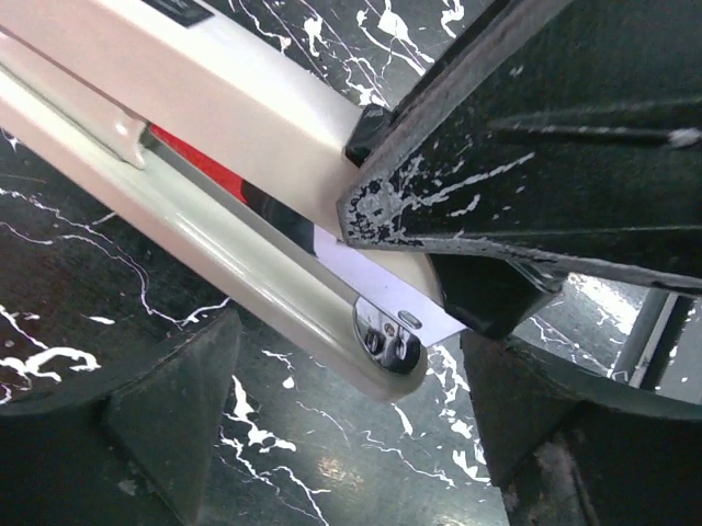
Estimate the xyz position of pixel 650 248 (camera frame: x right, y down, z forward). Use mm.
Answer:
(49, -3, 70)

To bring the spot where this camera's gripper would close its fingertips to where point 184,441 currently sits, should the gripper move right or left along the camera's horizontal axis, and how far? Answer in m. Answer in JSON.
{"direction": "left", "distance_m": 0.040}

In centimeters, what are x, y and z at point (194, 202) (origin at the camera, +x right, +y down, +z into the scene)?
(-3.7, -1.5, 10.0)

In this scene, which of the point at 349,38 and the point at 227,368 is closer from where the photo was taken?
the point at 227,368

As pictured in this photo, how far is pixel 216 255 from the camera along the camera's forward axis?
0.10m

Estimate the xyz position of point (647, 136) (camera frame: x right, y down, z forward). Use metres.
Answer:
(0.041, -0.018, 0.059)

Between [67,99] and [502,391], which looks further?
[502,391]

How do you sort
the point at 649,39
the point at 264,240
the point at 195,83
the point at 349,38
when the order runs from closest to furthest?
the point at 649,39 < the point at 195,83 < the point at 264,240 < the point at 349,38

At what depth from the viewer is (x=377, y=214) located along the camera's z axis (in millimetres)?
82

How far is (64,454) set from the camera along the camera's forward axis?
0.06 metres

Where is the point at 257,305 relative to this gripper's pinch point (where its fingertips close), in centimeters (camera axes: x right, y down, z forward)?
(-2.2, -1.0, -4.1)

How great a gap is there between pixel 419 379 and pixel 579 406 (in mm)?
49

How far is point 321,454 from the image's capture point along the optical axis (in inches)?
9.14

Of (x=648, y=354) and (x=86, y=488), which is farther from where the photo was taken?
(x=648, y=354)

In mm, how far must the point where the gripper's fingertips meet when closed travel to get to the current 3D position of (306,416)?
104

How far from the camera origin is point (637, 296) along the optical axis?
0.30 meters

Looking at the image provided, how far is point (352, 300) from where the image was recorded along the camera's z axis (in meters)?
0.11

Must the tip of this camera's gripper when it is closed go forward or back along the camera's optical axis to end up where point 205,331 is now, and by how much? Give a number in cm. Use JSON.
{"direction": "back", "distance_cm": 2.8}

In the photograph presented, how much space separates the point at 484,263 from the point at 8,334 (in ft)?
0.68

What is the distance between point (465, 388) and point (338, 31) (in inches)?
8.68

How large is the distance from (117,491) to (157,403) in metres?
0.02

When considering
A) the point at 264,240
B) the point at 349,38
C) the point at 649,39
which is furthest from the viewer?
the point at 349,38

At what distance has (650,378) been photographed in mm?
312

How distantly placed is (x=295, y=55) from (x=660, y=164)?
0.21m

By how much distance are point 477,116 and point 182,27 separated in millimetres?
57

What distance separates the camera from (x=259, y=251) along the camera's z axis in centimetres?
10.5

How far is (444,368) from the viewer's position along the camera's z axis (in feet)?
0.84
